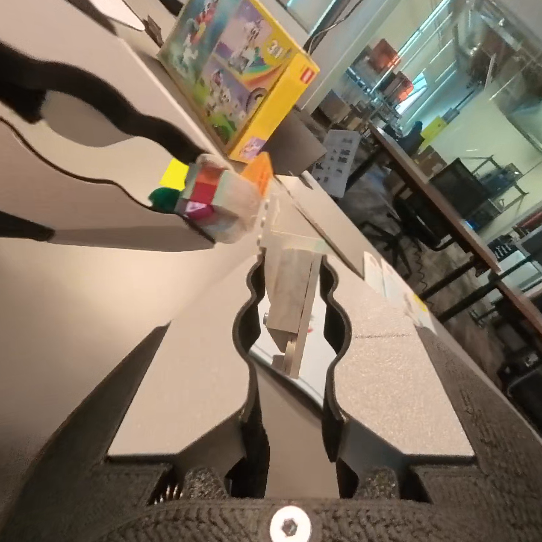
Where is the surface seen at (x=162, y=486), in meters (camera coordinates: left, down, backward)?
(0.018, 0.038, -0.059)

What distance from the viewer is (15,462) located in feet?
0.419

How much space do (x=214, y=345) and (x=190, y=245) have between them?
0.235 ft

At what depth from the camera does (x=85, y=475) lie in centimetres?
6.1

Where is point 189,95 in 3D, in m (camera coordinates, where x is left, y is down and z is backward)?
(0.100, -0.223, -0.467)

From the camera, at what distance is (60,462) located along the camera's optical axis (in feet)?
0.209

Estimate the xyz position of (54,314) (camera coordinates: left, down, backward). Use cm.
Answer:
(10.3, 2.2, -17.3)

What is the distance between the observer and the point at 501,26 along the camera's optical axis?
4869 mm

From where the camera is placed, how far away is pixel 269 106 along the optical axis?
1.345 ft

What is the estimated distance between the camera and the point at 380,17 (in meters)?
4.622

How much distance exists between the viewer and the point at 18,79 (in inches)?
4.66

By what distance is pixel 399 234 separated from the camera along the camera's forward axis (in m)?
2.823

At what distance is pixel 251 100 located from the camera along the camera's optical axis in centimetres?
40.9
